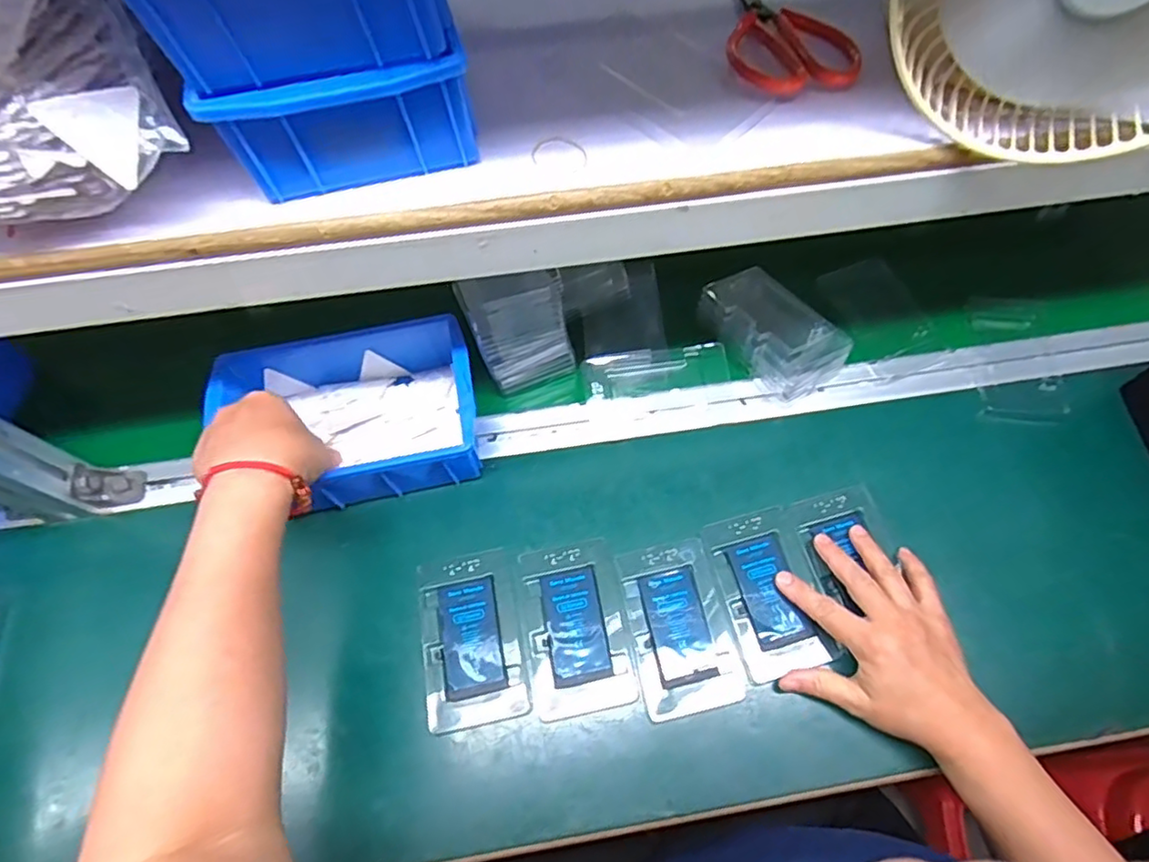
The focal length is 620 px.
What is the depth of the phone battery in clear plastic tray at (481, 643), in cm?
47.4
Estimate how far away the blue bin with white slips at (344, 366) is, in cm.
51.2
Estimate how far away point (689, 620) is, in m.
0.47
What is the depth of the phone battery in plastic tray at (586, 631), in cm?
47.5
